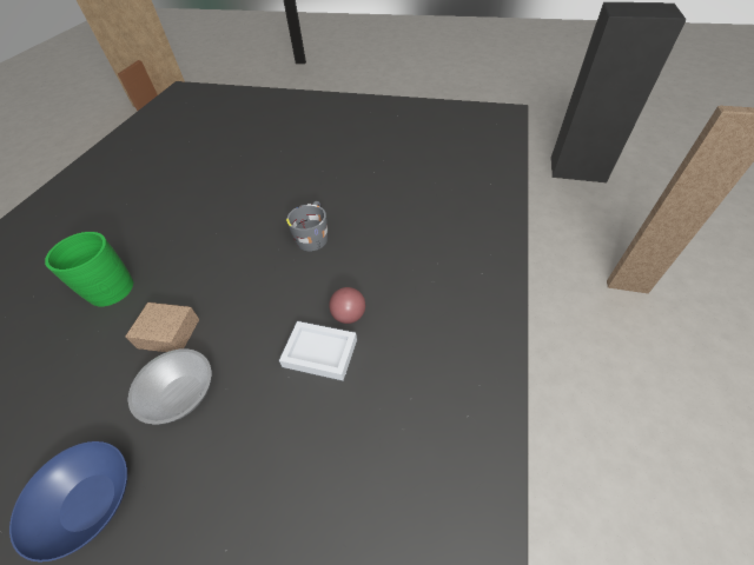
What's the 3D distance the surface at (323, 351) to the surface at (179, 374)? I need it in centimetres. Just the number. 21.2
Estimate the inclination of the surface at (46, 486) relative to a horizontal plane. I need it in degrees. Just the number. 47
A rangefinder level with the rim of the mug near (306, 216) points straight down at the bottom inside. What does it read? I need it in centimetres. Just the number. 5.1
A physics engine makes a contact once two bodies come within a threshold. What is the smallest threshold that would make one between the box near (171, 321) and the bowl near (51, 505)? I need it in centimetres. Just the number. 14.5
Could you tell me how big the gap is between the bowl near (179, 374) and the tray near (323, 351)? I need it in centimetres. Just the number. 9.1
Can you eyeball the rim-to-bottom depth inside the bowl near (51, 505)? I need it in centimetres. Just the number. 3.2
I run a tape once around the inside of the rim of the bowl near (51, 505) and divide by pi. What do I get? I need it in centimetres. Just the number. 11.8
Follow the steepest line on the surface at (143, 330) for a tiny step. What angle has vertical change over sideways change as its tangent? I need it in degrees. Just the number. 0
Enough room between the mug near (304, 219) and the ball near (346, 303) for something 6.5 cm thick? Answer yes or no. Yes.
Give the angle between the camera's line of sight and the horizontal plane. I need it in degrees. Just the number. 50
